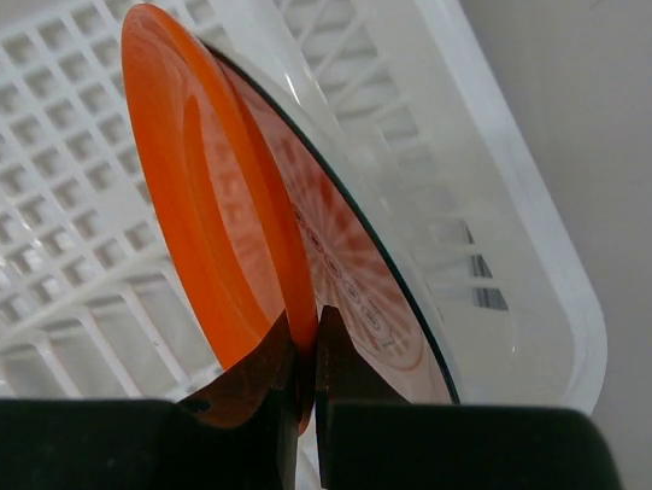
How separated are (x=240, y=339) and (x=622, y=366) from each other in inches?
9.77

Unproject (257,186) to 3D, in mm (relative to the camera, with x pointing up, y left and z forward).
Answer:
(13, 16, 108)

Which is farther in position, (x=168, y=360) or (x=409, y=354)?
(x=168, y=360)

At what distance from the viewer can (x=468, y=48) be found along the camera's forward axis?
0.19m

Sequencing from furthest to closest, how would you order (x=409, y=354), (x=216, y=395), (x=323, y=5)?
(x=323, y=5)
(x=409, y=354)
(x=216, y=395)

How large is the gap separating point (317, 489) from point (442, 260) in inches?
8.84

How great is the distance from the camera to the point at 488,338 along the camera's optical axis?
0.835 feet

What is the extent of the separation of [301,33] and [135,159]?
0.399ft

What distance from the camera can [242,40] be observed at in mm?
293

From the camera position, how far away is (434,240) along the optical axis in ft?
0.88

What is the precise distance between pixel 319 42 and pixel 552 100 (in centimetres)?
16.3

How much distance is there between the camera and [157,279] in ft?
0.94

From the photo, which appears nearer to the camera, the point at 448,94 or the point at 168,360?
the point at 448,94

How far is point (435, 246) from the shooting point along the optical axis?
26.9cm

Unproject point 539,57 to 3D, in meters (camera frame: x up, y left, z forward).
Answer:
(0.125, -0.143, 0.316)

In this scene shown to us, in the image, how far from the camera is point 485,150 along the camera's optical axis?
0.633ft

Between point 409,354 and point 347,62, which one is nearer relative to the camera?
point 409,354

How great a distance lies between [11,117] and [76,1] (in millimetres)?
75

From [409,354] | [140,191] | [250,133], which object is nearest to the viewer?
[250,133]

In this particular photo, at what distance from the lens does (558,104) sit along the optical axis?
12.07 inches

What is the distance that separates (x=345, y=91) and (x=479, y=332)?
153 mm

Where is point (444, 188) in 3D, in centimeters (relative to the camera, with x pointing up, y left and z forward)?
(2.7, -5.8, 23.2)

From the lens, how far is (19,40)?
26.3cm
